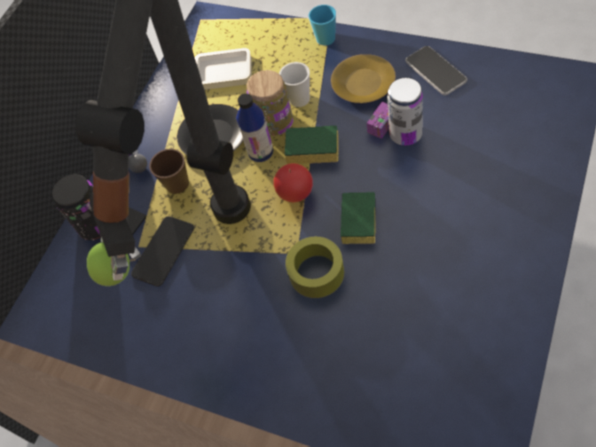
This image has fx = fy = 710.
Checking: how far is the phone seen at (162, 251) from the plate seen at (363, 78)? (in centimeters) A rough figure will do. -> 60
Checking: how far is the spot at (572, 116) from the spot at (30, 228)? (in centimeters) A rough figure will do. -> 130
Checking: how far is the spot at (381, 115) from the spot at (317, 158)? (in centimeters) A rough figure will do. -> 17
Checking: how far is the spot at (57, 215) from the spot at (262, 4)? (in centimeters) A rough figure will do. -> 138
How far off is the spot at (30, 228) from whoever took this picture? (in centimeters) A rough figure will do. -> 178
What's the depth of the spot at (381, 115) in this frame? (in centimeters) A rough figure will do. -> 153
